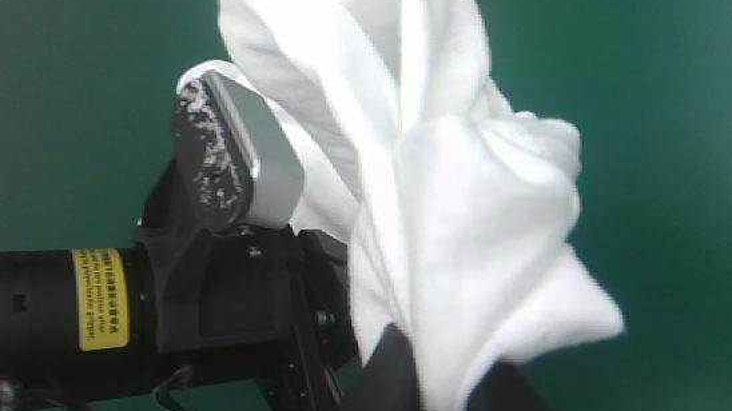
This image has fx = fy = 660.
1. i need the depth for the yellow label
Report lengths in inches.
I'd estimate 9 inches.
